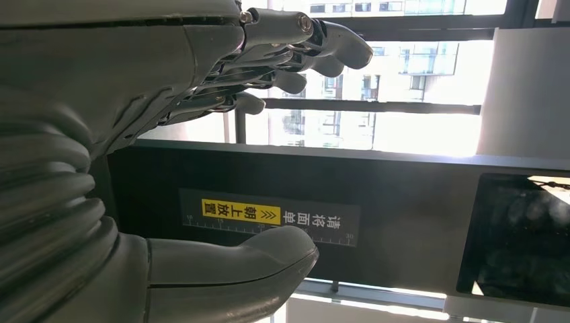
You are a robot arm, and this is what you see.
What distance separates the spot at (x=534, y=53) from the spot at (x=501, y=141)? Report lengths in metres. About 0.505 m apart.
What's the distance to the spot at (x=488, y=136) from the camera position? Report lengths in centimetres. The depth is 169.3 cm.
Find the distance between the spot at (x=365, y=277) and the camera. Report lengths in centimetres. 29.7 cm from the camera.
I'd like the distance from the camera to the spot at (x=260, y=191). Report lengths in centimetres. Approximately 29.7 cm.
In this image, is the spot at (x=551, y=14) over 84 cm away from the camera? Yes.
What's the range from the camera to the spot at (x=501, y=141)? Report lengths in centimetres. It's 168.0 cm away.
